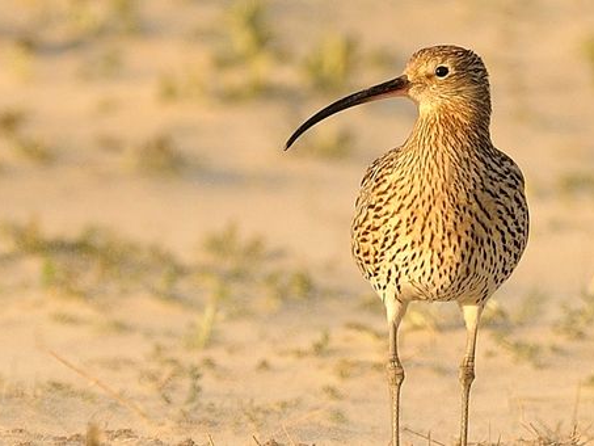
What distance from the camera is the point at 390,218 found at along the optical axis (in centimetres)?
600

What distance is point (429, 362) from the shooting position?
25.0 feet

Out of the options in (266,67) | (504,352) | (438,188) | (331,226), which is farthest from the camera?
(266,67)

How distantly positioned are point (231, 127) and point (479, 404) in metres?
5.04

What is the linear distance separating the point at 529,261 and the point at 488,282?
3.96 m

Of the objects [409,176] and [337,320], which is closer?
[409,176]

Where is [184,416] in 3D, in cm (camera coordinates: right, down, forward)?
(-43, 73, 659)

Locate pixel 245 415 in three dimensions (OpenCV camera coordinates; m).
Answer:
(-0.20, 0.73, 6.66)

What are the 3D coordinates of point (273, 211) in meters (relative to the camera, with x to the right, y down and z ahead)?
(-0.14, -0.07, 10.59)

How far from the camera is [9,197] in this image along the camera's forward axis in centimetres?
1044

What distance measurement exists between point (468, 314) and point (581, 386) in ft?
3.32

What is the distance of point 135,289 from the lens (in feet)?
29.1

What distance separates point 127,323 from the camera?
8.36m

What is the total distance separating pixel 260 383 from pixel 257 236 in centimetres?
263

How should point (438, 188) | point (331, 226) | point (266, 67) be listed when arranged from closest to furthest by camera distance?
point (438, 188) → point (331, 226) → point (266, 67)

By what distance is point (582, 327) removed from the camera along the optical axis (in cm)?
801

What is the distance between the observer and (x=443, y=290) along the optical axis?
19.6ft

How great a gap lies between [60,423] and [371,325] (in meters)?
2.34

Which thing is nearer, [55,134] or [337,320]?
[337,320]

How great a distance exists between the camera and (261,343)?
8.05 meters

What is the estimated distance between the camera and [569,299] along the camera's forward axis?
9256 mm

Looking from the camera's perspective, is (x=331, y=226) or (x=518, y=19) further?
(x=518, y=19)

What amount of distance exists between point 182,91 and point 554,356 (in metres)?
4.96
